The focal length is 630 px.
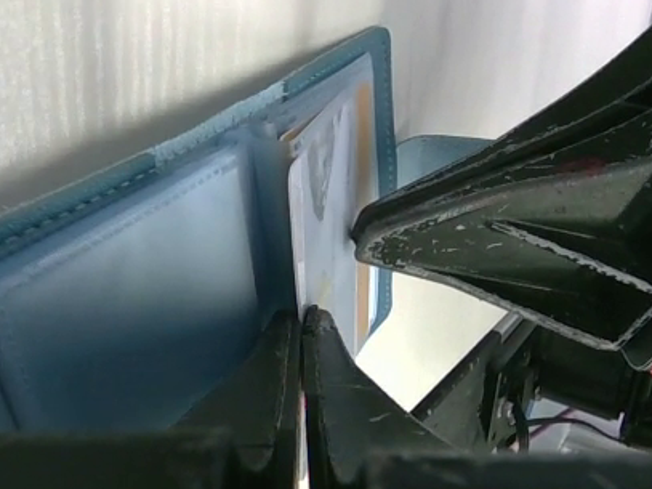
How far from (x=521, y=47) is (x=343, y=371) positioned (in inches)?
9.50

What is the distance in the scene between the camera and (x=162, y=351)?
4.58 inches

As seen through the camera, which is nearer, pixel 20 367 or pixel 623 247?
pixel 20 367

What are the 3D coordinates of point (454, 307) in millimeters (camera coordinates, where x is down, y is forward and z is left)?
(31, 309, -63)

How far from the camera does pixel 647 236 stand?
171mm

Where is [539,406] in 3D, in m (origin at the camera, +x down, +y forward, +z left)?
(0.118, 0.460, -0.155)

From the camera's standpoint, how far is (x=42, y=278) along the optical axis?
0.090m

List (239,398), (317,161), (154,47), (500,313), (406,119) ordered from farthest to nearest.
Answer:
(500,313) > (406,119) > (317,161) > (154,47) > (239,398)

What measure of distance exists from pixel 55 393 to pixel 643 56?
156mm

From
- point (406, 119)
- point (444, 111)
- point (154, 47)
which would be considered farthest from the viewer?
point (444, 111)

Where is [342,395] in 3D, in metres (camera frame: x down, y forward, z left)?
(0.022, 0.092, -0.002)

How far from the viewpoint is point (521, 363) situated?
427mm

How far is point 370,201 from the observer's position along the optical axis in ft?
0.615

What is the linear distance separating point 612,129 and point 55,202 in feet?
0.418

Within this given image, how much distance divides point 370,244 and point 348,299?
0.060ft

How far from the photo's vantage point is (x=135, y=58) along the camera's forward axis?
0.112 meters

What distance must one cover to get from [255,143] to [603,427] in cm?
41.0

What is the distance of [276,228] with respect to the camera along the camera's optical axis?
0.443 feet

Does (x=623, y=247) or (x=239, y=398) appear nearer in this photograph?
(x=239, y=398)

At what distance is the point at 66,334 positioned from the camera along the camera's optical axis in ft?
0.317

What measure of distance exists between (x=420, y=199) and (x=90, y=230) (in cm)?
9.4

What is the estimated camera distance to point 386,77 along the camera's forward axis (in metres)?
0.184

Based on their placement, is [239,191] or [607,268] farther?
[607,268]
